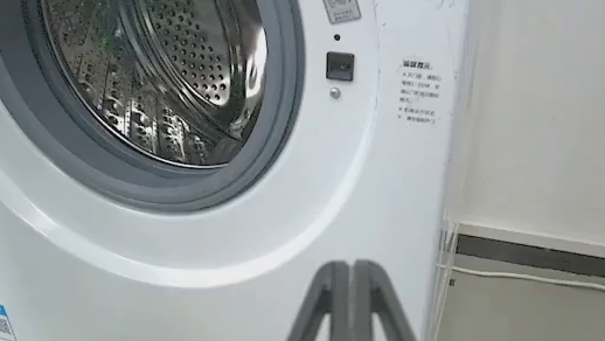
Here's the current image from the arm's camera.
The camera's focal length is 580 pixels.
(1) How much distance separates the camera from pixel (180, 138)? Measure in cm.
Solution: Close to 89.1 cm.
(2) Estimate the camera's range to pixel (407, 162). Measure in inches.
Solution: It's 18.3 in away.
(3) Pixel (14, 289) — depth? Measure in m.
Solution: Roughly 0.714 m.
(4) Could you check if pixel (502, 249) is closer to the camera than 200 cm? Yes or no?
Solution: yes
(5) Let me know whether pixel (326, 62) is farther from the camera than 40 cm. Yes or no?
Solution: yes
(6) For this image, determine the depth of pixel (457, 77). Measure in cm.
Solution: Roughly 42.8 cm from the viewpoint.
